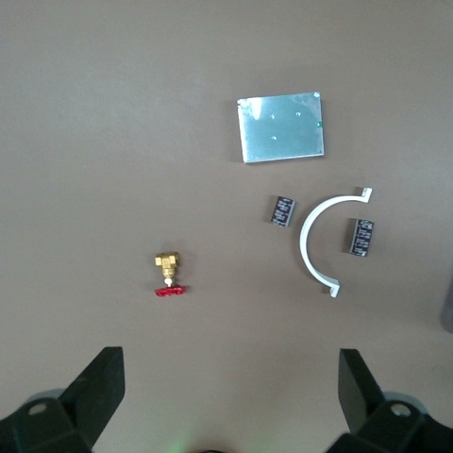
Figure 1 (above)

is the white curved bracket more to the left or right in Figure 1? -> right
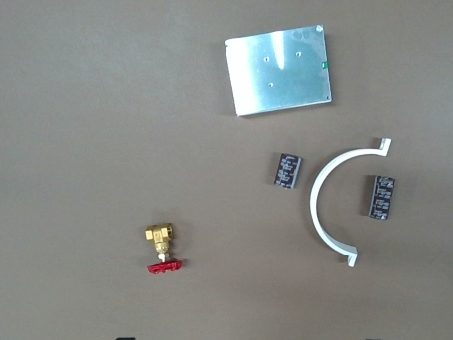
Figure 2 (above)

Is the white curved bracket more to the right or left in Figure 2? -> right
